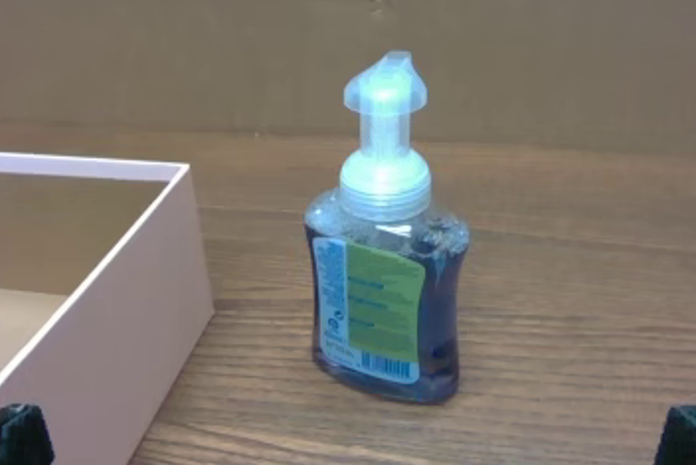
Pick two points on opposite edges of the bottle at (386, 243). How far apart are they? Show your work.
Actual span ≈ 17.3 cm
Edges: (386, 56), (386, 396)
Span in pixels = 396 - 56 = 340 px
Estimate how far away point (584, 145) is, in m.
0.599
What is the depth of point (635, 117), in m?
0.577
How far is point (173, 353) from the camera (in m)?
0.346
